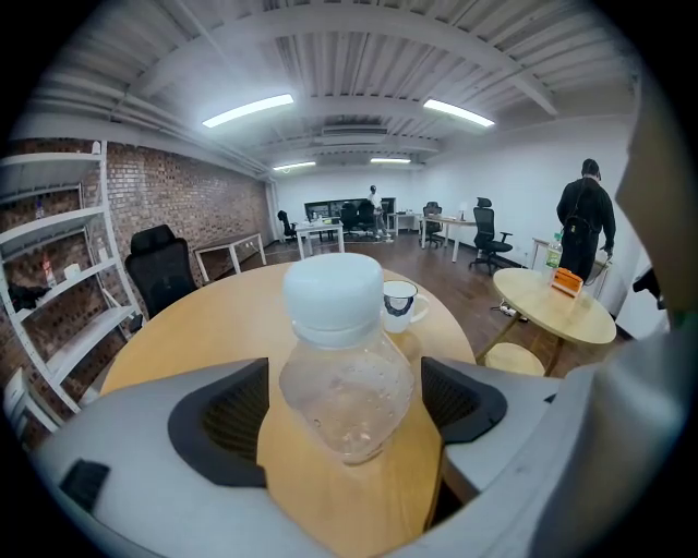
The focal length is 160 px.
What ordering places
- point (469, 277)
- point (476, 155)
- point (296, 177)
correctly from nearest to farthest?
point (469, 277)
point (476, 155)
point (296, 177)

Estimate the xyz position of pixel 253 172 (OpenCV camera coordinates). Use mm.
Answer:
(-3116, -3413, 4369)

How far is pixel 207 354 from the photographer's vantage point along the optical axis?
0.28m

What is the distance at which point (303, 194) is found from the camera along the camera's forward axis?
220.05 inches

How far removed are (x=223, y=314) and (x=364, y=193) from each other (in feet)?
20.54

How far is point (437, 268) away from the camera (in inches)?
103.79

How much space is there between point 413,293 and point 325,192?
20.553 feet

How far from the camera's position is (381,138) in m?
3.19

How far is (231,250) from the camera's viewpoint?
227.8 centimetres

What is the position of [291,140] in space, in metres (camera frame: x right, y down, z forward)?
(-1.443, -3.432, 3.269)

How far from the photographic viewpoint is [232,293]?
1.831ft

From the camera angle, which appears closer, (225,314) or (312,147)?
(225,314)

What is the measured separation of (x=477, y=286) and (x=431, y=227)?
2538 mm

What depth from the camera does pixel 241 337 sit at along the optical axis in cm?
34.3

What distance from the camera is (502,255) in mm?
2782

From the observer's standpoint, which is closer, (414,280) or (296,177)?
(414,280)

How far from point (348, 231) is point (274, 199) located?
3.06 metres
